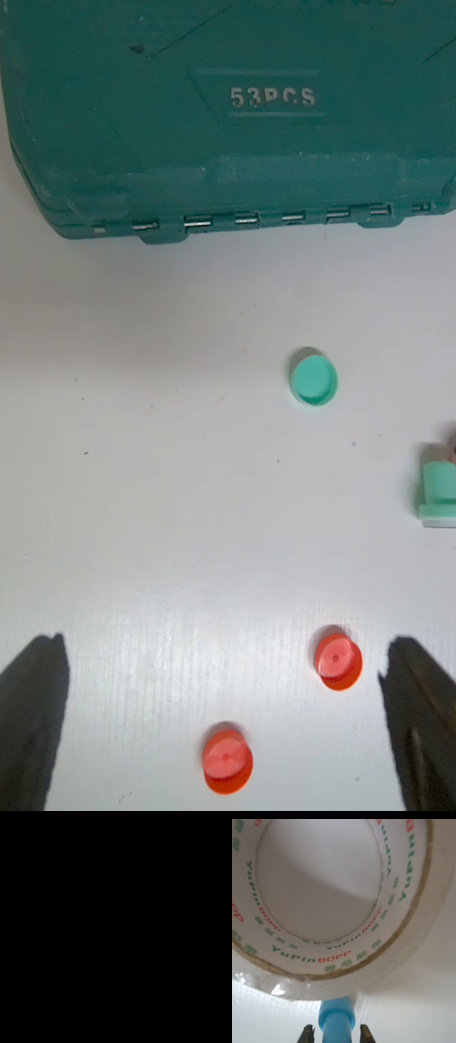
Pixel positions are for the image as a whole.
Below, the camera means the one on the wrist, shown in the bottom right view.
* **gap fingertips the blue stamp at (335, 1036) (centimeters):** 1.6
